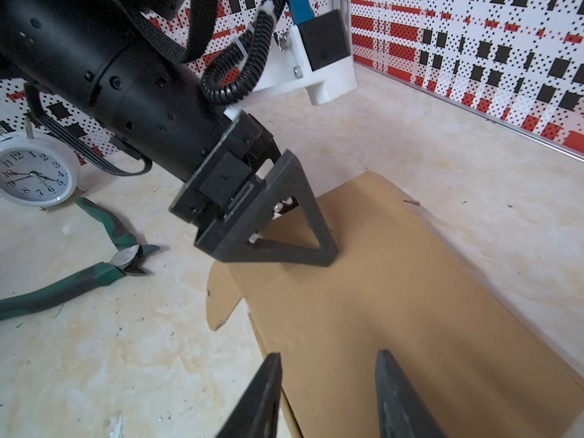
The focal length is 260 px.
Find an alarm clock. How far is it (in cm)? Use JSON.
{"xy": [30, 167], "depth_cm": 33.5}
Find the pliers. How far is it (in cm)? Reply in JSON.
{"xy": [99, 274], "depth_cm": 26.7}
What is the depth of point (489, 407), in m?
0.142
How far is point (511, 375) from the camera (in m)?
0.150
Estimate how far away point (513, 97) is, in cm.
41.9
